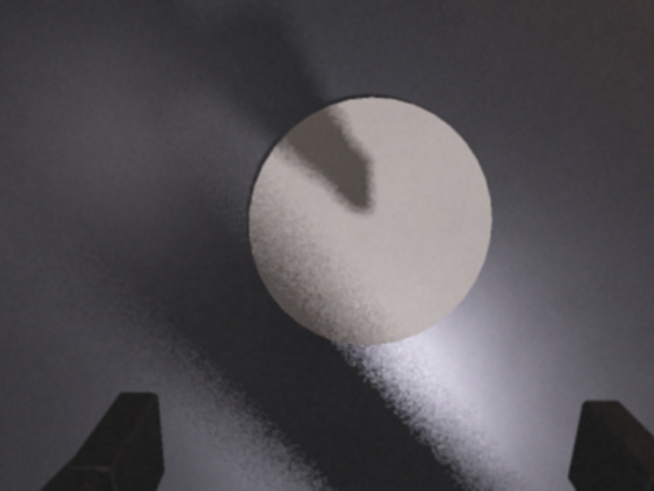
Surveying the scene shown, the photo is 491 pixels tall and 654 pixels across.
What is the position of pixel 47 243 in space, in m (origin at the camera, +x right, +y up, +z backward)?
(-0.102, 0.001, -0.175)

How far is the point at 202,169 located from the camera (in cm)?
17.9

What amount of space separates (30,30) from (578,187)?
0.712 feet

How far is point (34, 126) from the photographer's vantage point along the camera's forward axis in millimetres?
170

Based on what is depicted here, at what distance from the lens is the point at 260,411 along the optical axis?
0.637ft

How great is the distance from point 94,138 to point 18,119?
0.026 metres

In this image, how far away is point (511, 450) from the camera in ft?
0.694

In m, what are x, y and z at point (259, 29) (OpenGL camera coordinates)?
(-0.025, 0.079, -0.175)

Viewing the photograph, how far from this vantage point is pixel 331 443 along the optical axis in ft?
0.656

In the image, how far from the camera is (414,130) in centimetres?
18.3

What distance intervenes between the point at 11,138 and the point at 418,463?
0.204m

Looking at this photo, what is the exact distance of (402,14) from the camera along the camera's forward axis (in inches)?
7.13

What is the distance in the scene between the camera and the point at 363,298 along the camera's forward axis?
0.189 m
